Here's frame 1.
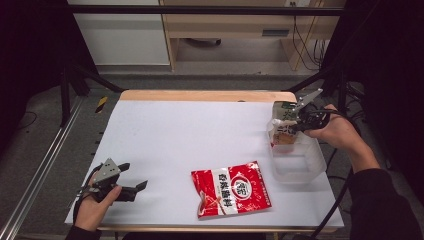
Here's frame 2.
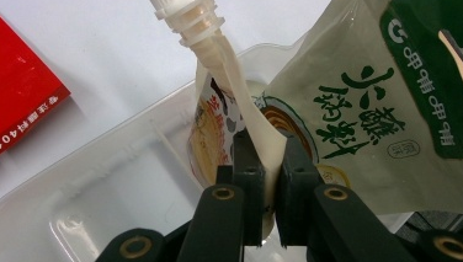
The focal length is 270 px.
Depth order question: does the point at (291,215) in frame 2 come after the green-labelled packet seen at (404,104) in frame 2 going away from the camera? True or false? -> False
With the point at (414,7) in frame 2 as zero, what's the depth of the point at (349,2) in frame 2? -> 36mm
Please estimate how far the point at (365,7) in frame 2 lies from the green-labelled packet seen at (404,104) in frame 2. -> 52mm
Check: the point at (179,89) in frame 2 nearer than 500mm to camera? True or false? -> True
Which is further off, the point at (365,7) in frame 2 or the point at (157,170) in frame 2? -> The point at (157,170) in frame 2
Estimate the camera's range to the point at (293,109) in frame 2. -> 178mm
